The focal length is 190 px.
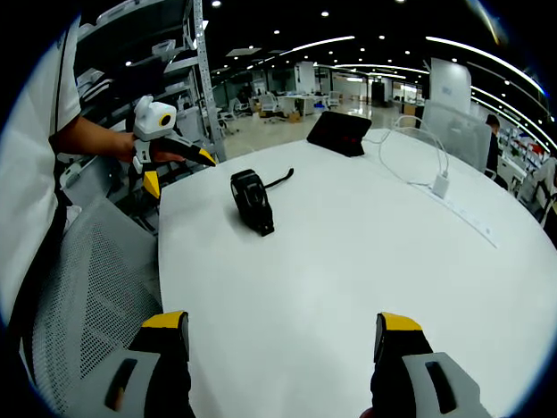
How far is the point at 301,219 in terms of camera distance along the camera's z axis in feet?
1.064

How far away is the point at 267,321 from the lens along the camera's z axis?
0.612 ft

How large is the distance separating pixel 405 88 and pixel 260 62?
4.467 metres

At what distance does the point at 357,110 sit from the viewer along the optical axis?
4209 mm

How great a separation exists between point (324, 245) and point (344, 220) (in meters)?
0.069

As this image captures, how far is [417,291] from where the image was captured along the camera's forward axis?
182mm

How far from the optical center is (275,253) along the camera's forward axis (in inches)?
10.65

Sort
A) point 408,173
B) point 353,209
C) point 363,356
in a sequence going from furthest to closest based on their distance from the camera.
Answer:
1. point 408,173
2. point 353,209
3. point 363,356

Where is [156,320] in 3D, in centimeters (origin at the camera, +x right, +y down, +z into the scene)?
(-7.3, 6.4, 8.0)

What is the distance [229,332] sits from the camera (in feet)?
0.581

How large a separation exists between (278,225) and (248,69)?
635.0cm

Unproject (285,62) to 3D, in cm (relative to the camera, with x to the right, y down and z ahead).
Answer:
(18.0, -467.8, 470.5)

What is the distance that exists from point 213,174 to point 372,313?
517 millimetres

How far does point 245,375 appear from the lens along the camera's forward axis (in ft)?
0.442

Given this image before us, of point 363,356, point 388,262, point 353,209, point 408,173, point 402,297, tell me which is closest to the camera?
point 363,356

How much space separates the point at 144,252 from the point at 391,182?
1.827ft

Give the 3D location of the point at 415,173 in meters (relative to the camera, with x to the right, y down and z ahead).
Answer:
(0.391, -0.109, 0.433)

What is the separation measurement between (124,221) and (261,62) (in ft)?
20.990

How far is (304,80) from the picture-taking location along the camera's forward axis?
4785mm

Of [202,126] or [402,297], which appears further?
[202,126]

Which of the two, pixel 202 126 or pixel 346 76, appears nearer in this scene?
pixel 202 126

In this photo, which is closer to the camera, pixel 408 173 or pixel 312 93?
pixel 408 173

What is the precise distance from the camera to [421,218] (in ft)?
0.952
